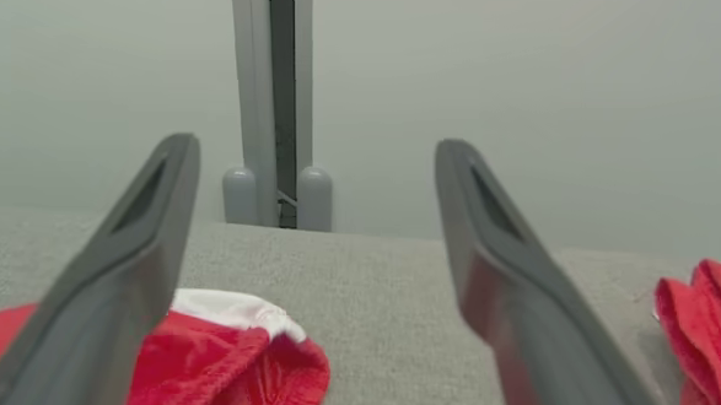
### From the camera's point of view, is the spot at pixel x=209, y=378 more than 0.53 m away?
No

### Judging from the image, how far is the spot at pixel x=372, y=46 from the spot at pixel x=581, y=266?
Roughly 0.324 m

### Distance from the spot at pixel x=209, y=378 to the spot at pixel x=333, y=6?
Roughly 0.438 m

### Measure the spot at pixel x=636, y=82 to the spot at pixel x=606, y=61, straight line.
Roughly 0.039 m

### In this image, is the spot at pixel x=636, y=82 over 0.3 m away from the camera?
Yes

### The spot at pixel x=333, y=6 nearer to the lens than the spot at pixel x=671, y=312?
No

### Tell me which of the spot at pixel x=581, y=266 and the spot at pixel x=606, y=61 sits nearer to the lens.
The spot at pixel x=581, y=266

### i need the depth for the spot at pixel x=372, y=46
Roughly 0.595 m

